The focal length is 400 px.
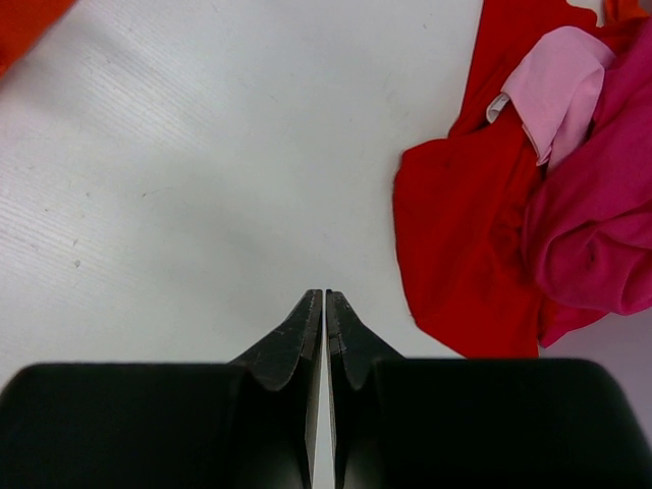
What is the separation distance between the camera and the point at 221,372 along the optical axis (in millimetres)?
41

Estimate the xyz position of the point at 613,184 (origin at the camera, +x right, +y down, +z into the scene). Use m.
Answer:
(0.225, -0.045, 0.306)

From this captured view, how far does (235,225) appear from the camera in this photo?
0.320 meters

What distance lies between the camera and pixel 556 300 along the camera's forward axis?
0.372 meters

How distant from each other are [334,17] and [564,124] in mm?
206

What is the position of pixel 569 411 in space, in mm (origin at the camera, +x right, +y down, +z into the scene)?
(19, 13, 31)

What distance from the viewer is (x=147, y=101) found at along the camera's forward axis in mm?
278

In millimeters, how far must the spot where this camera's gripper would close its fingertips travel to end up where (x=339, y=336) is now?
55

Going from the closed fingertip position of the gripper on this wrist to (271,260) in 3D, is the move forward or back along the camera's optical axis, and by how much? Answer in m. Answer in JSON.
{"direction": "forward", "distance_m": 0.187}

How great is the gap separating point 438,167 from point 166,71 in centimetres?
22.6

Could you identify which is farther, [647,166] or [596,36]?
[596,36]

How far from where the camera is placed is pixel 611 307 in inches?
13.13

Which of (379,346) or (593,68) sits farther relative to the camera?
(593,68)

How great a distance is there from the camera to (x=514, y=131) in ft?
1.051

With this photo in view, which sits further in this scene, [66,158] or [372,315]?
[372,315]

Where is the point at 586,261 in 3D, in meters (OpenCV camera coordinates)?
(0.222, 0.016, 0.334)

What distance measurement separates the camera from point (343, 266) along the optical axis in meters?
0.361

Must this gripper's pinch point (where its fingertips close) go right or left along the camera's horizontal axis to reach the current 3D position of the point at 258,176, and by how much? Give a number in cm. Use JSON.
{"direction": "left", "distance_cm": 5.1}

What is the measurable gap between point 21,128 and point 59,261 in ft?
0.298

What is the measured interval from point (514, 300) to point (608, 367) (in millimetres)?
117

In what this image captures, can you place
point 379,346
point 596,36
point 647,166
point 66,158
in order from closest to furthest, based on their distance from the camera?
point 379,346
point 66,158
point 647,166
point 596,36

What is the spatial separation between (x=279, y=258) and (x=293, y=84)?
140mm

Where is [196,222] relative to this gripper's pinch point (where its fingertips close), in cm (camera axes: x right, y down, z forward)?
(-9.7, -3.6, 15.9)

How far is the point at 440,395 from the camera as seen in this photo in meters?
0.032

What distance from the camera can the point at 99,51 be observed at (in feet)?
0.861

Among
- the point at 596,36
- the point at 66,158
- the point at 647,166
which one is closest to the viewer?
the point at 66,158

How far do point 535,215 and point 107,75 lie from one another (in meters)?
0.361
